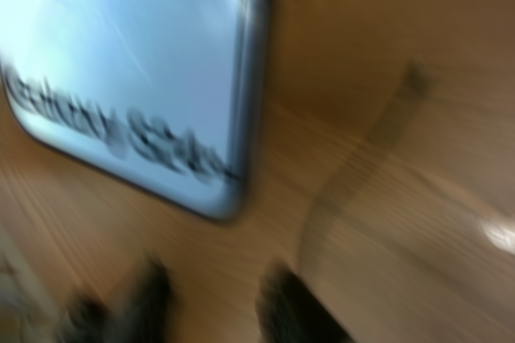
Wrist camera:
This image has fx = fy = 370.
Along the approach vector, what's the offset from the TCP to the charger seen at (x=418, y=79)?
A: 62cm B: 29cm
B
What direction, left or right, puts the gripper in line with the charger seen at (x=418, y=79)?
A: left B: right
B
